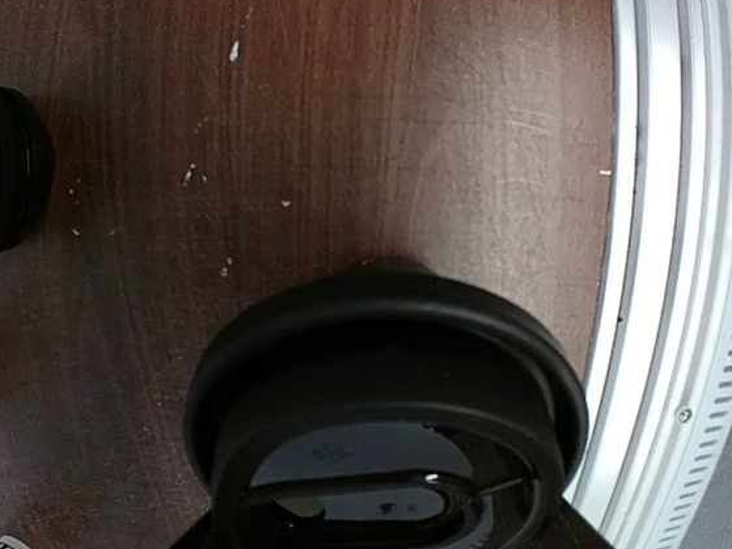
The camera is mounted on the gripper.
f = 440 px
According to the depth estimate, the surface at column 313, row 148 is 19 centimeters from the camera.
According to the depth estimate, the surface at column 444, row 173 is 19 centimeters from the camera.
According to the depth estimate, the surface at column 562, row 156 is 19 centimeters from the camera.
